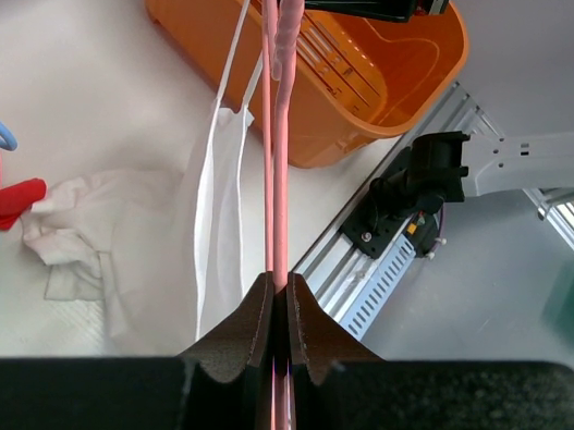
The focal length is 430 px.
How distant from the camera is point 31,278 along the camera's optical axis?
0.419 meters

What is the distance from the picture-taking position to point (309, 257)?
1.845ft

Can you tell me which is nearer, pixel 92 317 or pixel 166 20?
pixel 92 317

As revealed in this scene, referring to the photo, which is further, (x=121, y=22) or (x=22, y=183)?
(x=121, y=22)

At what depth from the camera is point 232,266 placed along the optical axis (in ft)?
0.943

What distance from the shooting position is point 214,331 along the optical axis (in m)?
0.091

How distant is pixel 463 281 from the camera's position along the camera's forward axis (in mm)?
669

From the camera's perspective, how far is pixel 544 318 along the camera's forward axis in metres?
0.728

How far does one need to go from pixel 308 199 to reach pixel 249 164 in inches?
3.68

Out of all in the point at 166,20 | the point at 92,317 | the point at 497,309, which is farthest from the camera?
the point at 497,309

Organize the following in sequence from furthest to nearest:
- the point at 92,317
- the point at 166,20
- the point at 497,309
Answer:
the point at 497,309 > the point at 166,20 > the point at 92,317

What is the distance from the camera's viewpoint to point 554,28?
0.639m

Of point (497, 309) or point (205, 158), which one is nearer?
point (205, 158)

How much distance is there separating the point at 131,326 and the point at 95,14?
37.6cm

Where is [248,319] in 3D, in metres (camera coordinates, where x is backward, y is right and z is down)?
(-0.098, -0.009, 0.024)

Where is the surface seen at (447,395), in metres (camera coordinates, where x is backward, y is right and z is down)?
(-0.031, 0.012, 0.013)

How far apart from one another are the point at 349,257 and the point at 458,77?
432 millimetres

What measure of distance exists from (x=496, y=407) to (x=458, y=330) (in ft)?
2.213

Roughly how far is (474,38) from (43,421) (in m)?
0.824

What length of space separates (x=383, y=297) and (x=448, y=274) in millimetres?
134

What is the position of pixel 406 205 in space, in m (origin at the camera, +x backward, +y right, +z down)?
(-0.575, 0.161, -0.013)

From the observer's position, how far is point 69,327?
42.2cm

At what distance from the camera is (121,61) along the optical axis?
0.523m
